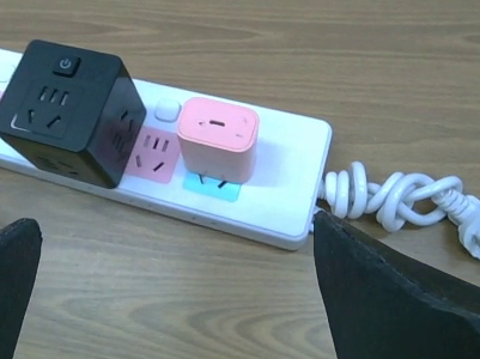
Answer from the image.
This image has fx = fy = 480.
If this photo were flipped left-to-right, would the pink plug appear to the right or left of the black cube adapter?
Left.
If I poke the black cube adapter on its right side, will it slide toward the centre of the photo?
No.
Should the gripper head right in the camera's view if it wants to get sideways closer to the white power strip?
Yes.
